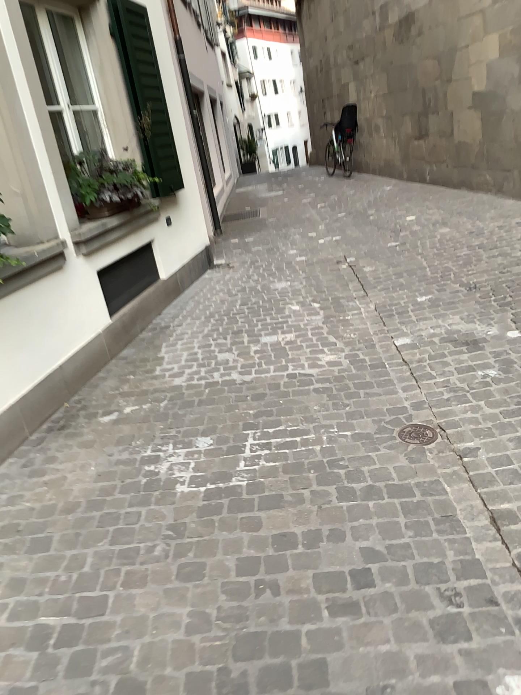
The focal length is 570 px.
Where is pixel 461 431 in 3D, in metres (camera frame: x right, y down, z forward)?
(0.90, 0.39, 2.58)

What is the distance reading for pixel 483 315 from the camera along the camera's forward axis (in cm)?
374

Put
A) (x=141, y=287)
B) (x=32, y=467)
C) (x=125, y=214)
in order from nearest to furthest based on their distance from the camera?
(x=32, y=467), (x=125, y=214), (x=141, y=287)

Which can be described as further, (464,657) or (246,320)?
(246,320)

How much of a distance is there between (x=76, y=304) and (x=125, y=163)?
4.28 ft

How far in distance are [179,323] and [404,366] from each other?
195cm

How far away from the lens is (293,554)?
2004mm

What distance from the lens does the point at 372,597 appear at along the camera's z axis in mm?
1785

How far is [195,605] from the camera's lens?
183 centimetres

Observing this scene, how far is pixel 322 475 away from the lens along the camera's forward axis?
7.93ft

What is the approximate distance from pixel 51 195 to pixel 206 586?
2541mm

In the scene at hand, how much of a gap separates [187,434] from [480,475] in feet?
4.52

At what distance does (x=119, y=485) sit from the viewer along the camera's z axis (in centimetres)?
251

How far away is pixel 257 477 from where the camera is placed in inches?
96.7

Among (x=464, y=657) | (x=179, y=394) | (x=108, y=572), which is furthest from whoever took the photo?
(x=179, y=394)

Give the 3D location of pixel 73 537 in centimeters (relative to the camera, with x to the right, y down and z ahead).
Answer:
(-72, 74, 221)

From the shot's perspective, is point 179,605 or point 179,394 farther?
point 179,394

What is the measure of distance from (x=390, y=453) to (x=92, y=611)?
1.35m

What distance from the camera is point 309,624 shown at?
172cm

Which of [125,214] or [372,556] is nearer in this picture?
[372,556]

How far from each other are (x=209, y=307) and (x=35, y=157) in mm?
1902

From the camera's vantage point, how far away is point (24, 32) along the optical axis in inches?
135

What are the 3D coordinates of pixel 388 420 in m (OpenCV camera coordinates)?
(0.61, 0.36, 2.76)
